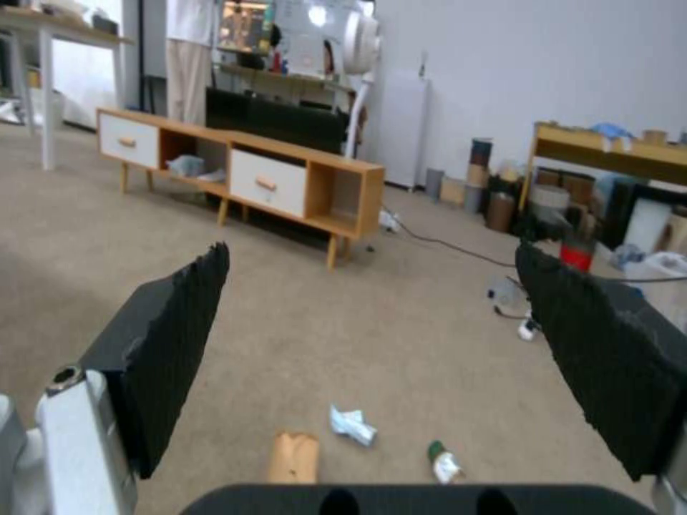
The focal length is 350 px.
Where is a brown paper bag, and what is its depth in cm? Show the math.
Location: (297, 449)
Endpoints: (271, 456), (318, 460)
Size in the image = sqrt((318 - 271)^2 + (460 - 456)^2) = 47 px
Actual size ≈ 8.8 cm
Depth = focal length * actual size / size in the image = 350 * 8.8 / 47 = 65.5 cm
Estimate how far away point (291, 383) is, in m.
0.966
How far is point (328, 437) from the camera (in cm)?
82.7
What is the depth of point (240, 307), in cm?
127.2
